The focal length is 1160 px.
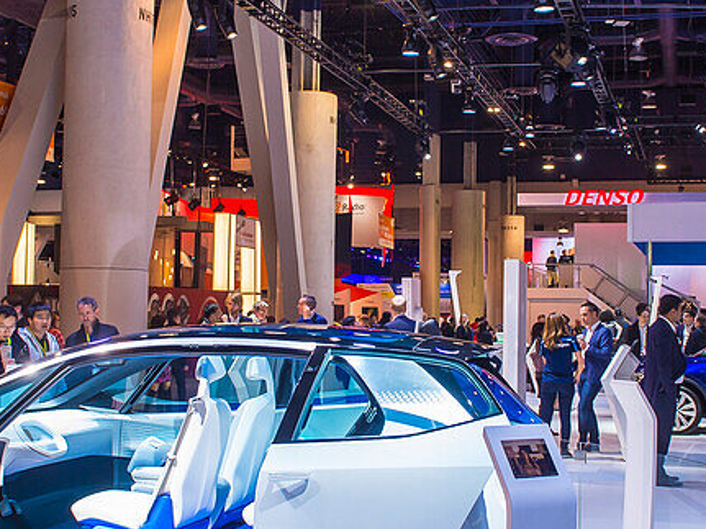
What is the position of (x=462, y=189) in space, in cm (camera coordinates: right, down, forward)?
(298, -204, 3130)

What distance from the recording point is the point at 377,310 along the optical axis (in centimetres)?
1764

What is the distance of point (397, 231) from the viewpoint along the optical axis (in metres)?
37.6

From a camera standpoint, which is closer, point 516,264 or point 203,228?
point 516,264

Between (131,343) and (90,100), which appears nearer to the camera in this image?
(131,343)

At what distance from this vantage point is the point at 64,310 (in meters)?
14.3

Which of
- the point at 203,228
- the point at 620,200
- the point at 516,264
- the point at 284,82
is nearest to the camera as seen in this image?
the point at 516,264

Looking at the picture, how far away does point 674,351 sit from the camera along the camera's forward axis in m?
9.11

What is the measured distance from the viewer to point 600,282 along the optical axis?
3247cm

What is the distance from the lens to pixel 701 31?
865 inches

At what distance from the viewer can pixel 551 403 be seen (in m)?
11.6

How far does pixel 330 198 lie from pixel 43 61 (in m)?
6.30

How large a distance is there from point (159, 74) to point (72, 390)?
10208 millimetres

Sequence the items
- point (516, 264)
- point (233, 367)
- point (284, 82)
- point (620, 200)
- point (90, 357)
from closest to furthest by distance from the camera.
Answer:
point (90, 357) < point (233, 367) < point (516, 264) < point (284, 82) < point (620, 200)

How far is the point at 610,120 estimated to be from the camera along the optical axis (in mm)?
26096

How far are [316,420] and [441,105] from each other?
27.0 metres

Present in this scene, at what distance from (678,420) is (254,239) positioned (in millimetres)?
11739

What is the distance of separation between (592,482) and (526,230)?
31699mm

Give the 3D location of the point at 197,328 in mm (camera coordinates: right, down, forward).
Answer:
(-682, 281, 5107)

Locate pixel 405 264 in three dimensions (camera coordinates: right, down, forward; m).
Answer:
(1.34, 0.00, 29.35)

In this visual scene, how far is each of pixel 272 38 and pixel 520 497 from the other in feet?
49.3

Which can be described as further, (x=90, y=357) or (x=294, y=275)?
(x=294, y=275)

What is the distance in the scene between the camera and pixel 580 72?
20184mm
